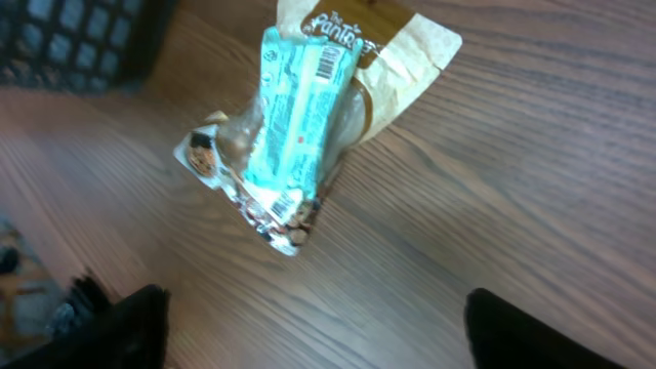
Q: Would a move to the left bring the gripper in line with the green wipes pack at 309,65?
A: Yes.
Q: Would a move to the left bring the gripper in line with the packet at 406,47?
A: No.
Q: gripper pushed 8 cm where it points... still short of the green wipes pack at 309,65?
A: Yes.
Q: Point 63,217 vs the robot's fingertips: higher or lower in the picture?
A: Higher.
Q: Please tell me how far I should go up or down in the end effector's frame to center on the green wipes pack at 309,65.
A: Up: 4.9 cm.
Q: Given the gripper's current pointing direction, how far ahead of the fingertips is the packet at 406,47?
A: About 19.8 cm.
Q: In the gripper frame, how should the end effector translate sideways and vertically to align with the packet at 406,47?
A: Right: 6.0 cm; up: 6.0 cm.
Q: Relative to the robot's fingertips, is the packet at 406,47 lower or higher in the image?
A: Higher.
